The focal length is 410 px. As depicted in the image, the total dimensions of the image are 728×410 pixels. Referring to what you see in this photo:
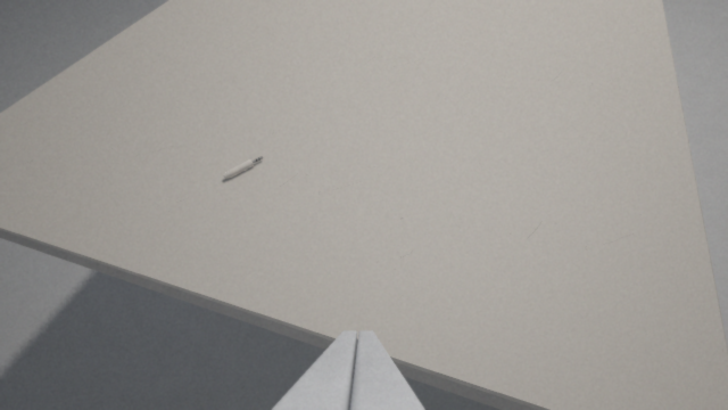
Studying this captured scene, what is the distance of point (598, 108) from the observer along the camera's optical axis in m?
0.48

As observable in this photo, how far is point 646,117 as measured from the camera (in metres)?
0.46

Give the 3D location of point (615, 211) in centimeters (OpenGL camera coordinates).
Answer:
(23.4, -0.6, -37.8)

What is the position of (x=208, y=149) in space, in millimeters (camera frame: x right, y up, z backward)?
(-195, 69, -511)

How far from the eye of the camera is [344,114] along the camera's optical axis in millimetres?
528

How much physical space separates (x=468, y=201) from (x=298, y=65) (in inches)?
14.45

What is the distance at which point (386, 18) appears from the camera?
0.70 m

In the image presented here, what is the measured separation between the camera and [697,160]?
1.23m

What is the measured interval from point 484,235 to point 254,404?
76.4 centimetres

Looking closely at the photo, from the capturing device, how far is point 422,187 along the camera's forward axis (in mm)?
426

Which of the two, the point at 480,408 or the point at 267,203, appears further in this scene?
the point at 480,408

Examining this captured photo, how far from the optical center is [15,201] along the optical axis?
48.8 centimetres

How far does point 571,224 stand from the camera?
1.226 ft

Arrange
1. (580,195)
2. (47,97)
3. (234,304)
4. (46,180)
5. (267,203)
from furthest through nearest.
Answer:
1. (47,97)
2. (46,180)
3. (267,203)
4. (580,195)
5. (234,304)

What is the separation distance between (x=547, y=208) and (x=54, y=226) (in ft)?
1.72

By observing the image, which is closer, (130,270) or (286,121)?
(130,270)

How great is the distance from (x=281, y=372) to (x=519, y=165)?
0.76 meters

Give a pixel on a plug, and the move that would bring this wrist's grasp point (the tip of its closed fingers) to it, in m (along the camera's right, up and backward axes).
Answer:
(241, 167), offset (-0.139, 0.103, -0.289)
